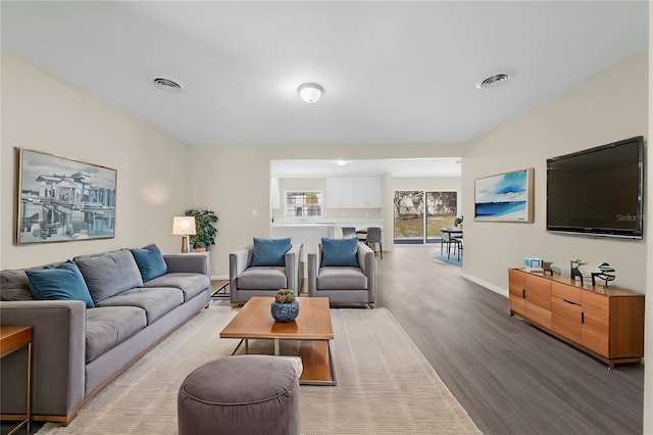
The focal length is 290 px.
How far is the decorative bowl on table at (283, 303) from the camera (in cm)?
225.8
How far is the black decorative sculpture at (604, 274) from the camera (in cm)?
246.3
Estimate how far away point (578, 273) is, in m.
2.719
